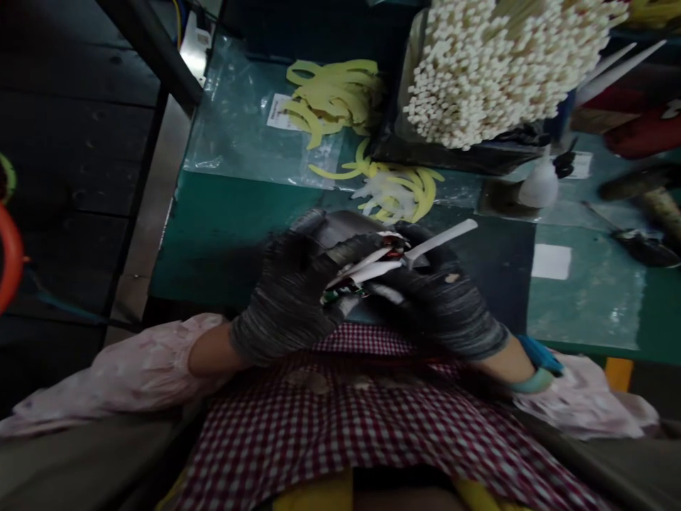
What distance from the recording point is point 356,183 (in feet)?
1.02

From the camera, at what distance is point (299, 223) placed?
0.18 metres

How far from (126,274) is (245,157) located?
10.53 inches

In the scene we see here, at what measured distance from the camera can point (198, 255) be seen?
0.28 m

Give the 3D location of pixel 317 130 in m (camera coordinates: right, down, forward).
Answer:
(-0.032, -0.223, 0.300)

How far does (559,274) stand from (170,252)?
53.9cm

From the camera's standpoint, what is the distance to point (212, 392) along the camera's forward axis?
21.0 centimetres

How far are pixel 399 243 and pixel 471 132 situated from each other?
0.15 m

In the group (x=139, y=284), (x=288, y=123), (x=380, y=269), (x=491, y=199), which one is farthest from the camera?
(x=491, y=199)

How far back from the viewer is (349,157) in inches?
12.33

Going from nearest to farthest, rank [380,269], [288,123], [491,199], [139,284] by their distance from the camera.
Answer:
[380,269] → [139,284] → [288,123] → [491,199]

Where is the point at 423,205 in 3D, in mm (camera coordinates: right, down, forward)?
(110, -90, 326)

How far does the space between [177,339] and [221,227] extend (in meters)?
0.18

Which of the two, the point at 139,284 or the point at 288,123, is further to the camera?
the point at 288,123

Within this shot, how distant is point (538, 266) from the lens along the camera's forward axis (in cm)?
35.8

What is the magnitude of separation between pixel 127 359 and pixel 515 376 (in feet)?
1.11

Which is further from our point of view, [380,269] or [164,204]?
[164,204]

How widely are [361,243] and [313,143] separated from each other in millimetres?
242

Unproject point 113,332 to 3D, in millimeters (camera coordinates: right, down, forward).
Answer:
(-311, 142, 258)

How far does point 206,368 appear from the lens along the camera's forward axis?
170 millimetres

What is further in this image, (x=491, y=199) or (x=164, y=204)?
(x=491, y=199)

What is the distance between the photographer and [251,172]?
0.925 ft

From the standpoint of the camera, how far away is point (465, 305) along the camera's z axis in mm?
199
